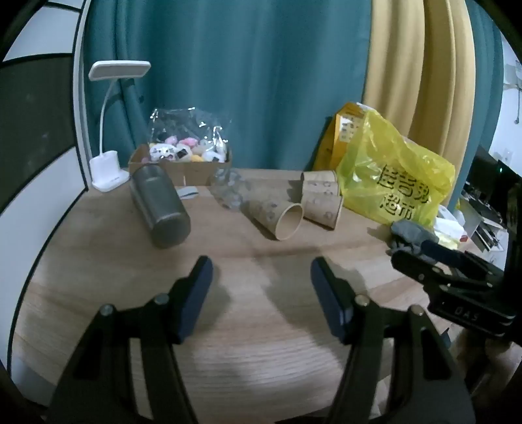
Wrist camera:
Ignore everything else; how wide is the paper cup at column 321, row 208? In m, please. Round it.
0.08 m

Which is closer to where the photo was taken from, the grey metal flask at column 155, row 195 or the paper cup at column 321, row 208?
the grey metal flask

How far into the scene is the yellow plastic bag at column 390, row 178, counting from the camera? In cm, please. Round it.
42 cm

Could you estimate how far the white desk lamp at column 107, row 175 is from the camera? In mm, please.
403 mm

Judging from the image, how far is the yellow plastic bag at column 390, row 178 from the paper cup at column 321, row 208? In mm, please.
224 mm

